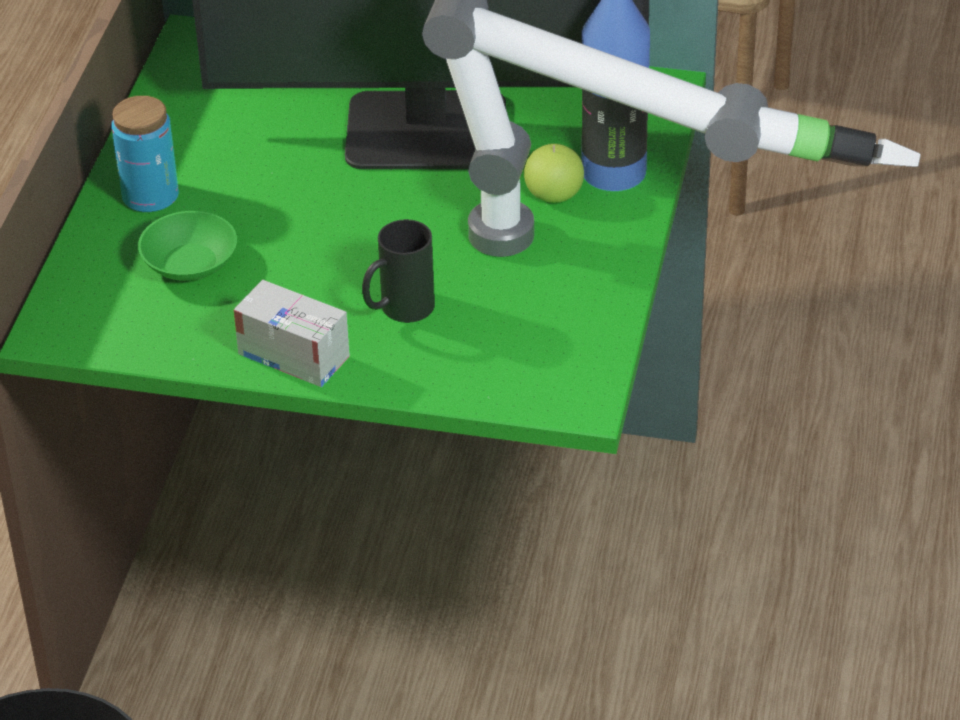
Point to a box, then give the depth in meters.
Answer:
(291, 333), 3.298 meters

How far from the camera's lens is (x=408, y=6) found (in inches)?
140.24

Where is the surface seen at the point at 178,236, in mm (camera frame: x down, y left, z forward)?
(-163, 399, 3537)

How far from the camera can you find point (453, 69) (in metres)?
3.34

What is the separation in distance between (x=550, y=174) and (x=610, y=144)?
9.1 cm

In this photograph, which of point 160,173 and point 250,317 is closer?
point 250,317

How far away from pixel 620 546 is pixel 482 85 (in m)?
1.03

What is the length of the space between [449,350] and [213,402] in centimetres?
108.9

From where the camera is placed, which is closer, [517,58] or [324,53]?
[517,58]

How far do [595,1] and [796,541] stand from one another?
101.3 centimetres

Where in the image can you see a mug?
[403, 272]

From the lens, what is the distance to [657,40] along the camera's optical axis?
378.0cm

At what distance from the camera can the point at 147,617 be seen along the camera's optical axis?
404.4cm

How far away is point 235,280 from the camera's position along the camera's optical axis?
3487 millimetres

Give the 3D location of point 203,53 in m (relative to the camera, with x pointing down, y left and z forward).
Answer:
(-0.415, 0.375, 3.622)

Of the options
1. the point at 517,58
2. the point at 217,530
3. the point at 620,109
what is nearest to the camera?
the point at 517,58

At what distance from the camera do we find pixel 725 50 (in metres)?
5.08

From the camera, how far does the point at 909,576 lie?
160.45 inches

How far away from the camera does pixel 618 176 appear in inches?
141.37
